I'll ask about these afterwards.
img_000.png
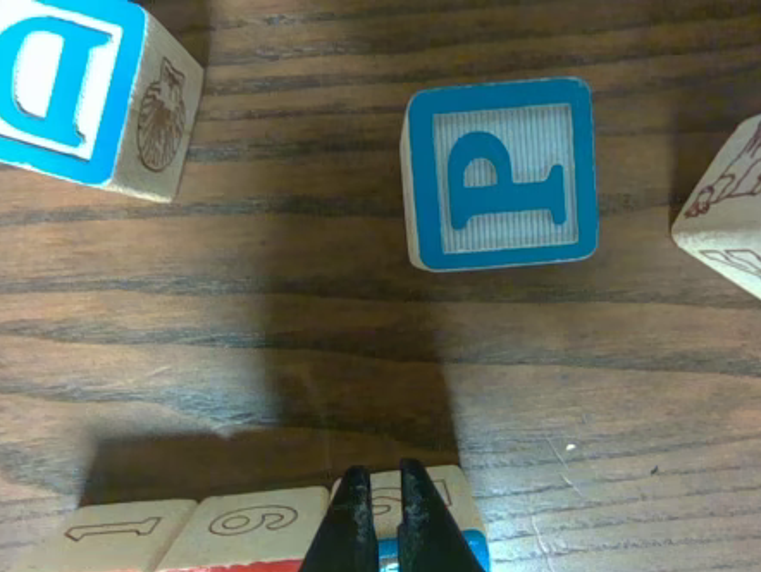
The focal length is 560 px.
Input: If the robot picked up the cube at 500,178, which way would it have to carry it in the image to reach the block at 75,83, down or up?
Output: up
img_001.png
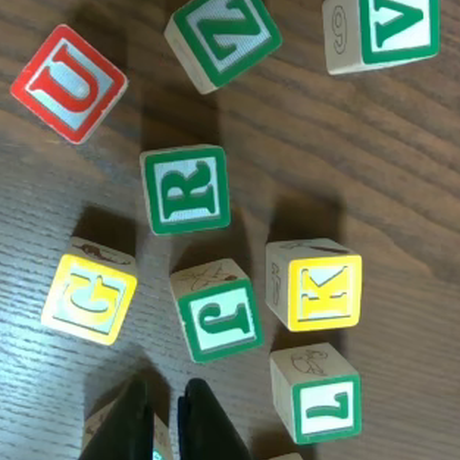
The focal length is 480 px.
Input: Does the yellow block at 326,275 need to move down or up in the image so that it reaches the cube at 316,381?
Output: down
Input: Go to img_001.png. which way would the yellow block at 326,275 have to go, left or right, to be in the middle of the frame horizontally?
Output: left
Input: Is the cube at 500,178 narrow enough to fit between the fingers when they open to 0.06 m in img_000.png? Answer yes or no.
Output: yes
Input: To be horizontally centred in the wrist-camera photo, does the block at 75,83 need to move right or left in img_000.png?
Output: right
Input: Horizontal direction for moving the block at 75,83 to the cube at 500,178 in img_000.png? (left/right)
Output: right
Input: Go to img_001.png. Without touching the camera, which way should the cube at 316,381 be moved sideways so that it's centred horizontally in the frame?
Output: left
